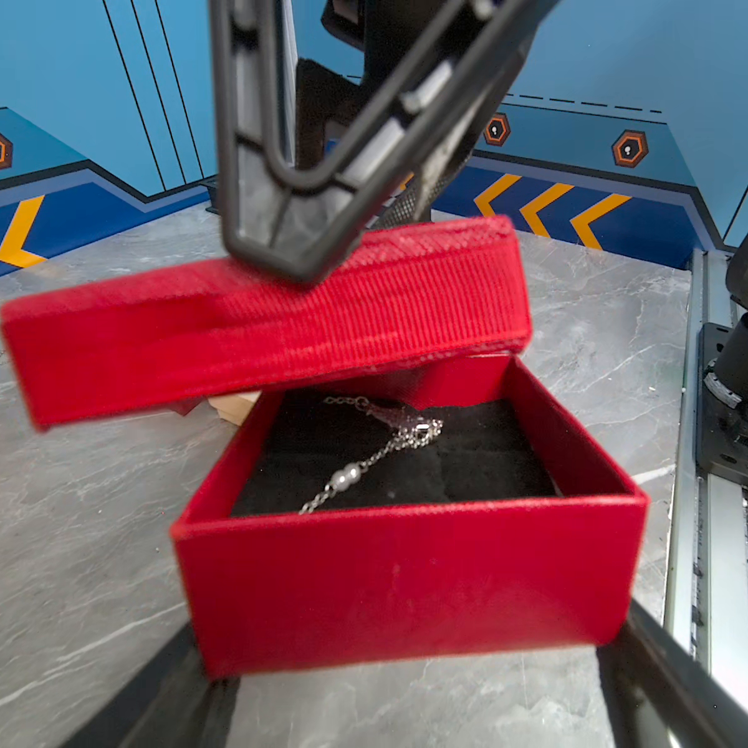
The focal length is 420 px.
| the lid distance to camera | 2.7 inches. |
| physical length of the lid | 3.3 inches. |
